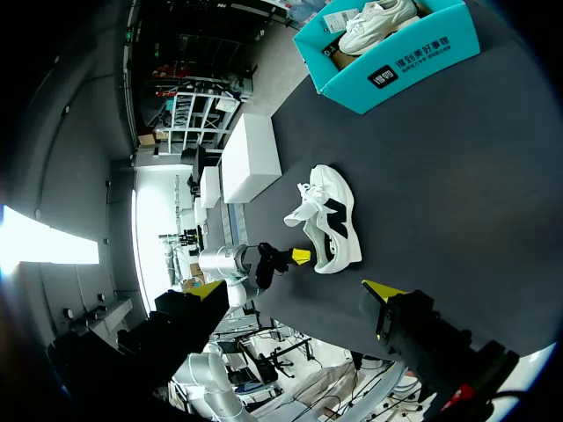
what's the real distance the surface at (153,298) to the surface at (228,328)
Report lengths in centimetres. 307.3
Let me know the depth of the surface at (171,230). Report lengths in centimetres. 381.8
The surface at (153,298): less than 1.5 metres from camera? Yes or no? No.
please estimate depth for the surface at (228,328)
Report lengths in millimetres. 1869
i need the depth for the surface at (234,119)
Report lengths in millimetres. 3503
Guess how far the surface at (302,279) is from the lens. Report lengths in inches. 26.4
